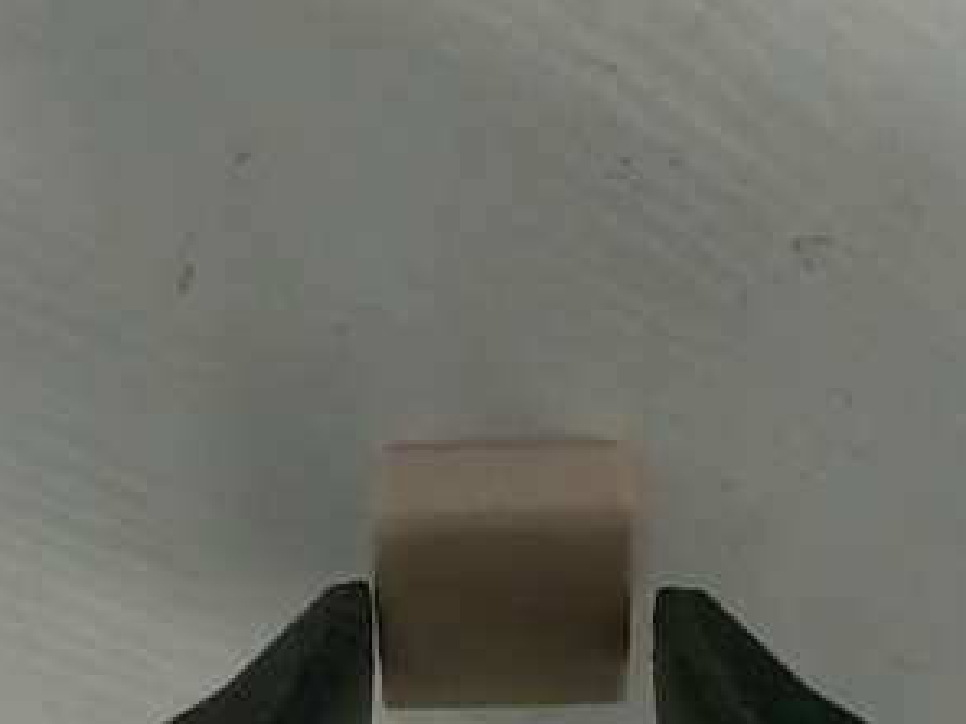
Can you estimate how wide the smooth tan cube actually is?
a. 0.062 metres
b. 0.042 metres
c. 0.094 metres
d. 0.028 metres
d. 0.028 metres
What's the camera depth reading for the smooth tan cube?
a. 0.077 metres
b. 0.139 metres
b. 0.139 metres
